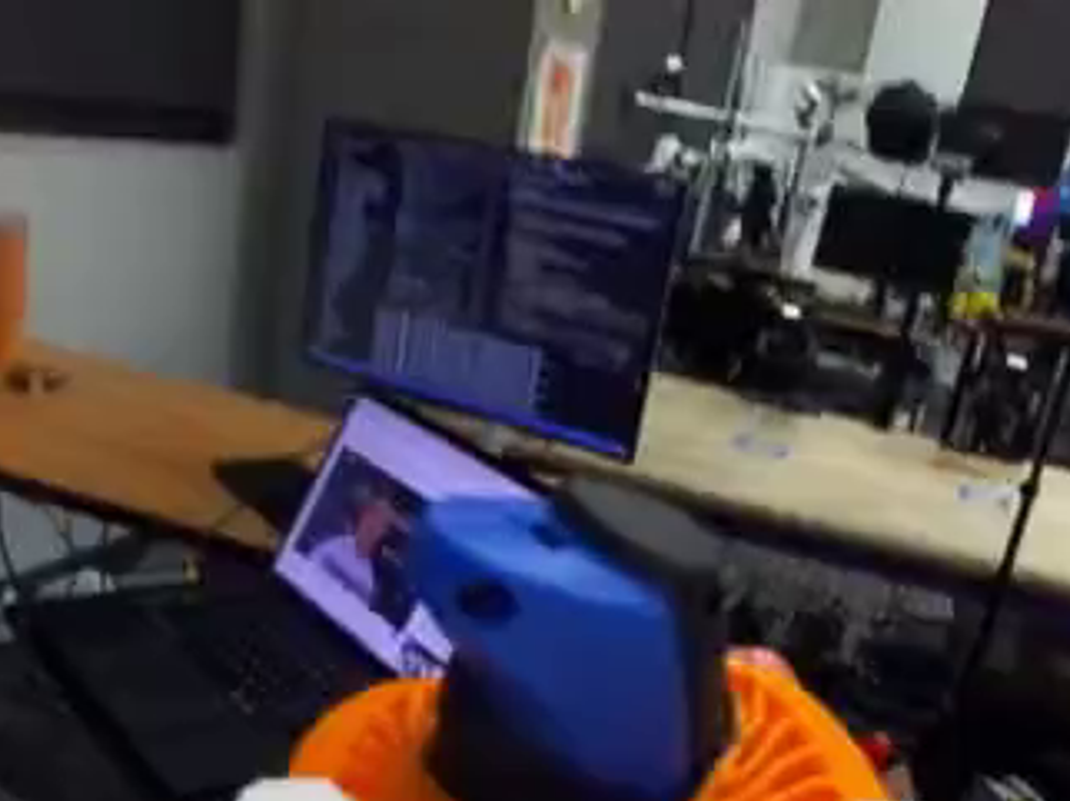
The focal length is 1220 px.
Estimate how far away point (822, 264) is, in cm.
494.0
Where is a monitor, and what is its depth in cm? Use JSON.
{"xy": [493, 250], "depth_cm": 162.6}
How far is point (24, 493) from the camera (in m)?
1.634
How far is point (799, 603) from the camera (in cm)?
296.7
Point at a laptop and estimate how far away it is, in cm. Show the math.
Position in the image: (204, 666)
Edges: (93, 732), (496, 469)
Size in the image = √((496 - 93)² + (732 - 469)²) = 481 px
Physical size ≈ 38.9 cm
Distance = focal length × physical size / size in the image = 1220 × 38.9 / 481 = 98.7 cm
